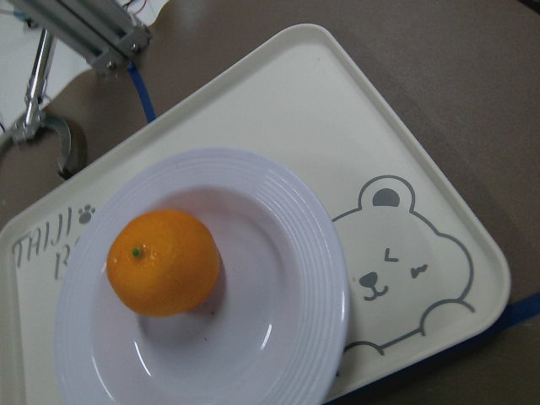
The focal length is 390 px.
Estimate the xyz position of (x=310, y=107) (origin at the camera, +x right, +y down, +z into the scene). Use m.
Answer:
(0.031, -0.072, 0.300)

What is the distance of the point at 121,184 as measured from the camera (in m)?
0.354

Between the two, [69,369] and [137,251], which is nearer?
[137,251]

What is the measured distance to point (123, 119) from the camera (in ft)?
1.253

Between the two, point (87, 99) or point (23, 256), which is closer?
point (23, 256)

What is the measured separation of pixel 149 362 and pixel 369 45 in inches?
11.01

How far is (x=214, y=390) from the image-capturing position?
0.782 feet

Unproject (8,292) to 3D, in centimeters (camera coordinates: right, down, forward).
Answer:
(-24.5, 8.5, 36.2)

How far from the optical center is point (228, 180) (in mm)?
255

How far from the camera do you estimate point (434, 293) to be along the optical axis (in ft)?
0.741

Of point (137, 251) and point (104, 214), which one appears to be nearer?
point (137, 251)

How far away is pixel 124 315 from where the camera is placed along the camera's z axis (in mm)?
271

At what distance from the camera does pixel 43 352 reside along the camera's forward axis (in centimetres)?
32.8

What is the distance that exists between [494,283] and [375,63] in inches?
6.84

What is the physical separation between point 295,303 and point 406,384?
0.076 metres

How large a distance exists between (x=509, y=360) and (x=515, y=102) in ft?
0.503

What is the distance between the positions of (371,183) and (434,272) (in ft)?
0.226

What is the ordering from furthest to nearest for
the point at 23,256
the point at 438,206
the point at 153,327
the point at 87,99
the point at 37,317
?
the point at 87,99 → the point at 23,256 → the point at 37,317 → the point at 153,327 → the point at 438,206

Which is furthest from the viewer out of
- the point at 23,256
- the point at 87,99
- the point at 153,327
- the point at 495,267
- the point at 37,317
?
the point at 87,99

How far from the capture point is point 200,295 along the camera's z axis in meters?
0.240

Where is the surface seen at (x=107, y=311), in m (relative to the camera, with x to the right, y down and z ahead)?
(-0.113, 0.077, 0.269)

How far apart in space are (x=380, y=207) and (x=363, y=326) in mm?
75

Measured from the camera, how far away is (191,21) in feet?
1.274
